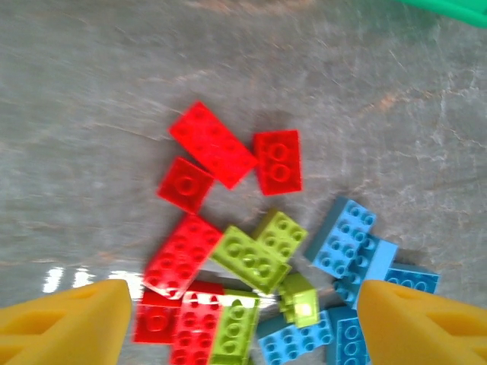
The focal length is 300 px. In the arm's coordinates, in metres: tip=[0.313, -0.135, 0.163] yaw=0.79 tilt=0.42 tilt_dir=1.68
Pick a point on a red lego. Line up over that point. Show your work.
Red lego: at (198, 129)
Going straight down, the gripper lands at: (197, 210)
Offset right in the image ≈ 0.003 m
Offset up in the image ≈ 0.058 m
Image right, in the arm's axes = (cos(yaw), sin(yaw)) = (cos(0.79), sin(0.79)) = (0.704, 0.710)
Image up, in the arm's axes = (-sin(yaw), cos(yaw)) = (-0.710, 0.704)
Move = offset right * image right + offset up * image up = 0.003 * (0.704, 0.710) + 0.058 * (-0.710, 0.704) = (-0.039, 0.043) m
New position = tip + move = (0.313, -0.135) + (-0.039, 0.043) = (0.274, -0.092) m
Distance to move = sqrt((-0.039)^2 + 0.043^2) = 0.058 m
Lined up to begin with (within 0.02 m)? 0.058 >= 0.02, so no
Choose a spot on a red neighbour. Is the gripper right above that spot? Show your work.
Red neighbour: at (175, 266)
Going straight down, the gripper lands at: (197, 210)
Offset right in the image ≈ -0.018 m
Offset up in the image ≈ -0.043 m
Image right, in the arm's axes = (cos(yaw), sin(yaw)) = (cos(0.79), sin(0.79)) = (0.704, 0.710)
Image up, in the arm's axes = (-sin(yaw), cos(yaw)) = (-0.710, 0.704)
Move = offset right * image right + offset up * image up = -0.018 * (0.704, 0.710) + (-0.043) * (-0.710, 0.704) = (0.018, -0.043) m
New position = tip + move = (0.313, -0.135) + (0.018, -0.043) = (0.331, -0.178) m
Distance to move = sqrt(0.018^2 + (-0.043)^2) = 0.047 m
Lined up (within 0.02 m)? 0.047 >= 0.02, so no
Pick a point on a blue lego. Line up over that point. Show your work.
Blue lego: at (332, 250)
Going straight down, the gripper lands at: (197, 210)
Offset right in the image ≈ 0.111 m
Offset up in the image ≈ -0.044 m
Image right, in the arm's axes = (cos(yaw), sin(yaw)) = (cos(0.79), sin(0.79)) = (0.704, 0.710)
Image up, in the arm's axes = (-sin(yaw), cos(yaw)) = (-0.710, 0.704)
Move = offset right * image right + offset up * image up = 0.111 * (0.704, 0.710) + (-0.044) * (-0.710, 0.704) = (0.109, 0.048) m
New position = tip + move = (0.313, -0.135) + (0.109, 0.048) = (0.422, -0.087) m
Distance to move = sqrt(0.109^2 + 0.048^2) = 0.119 m
Lined up to begin with (within 0.02 m)? 0.119 >= 0.02, so no
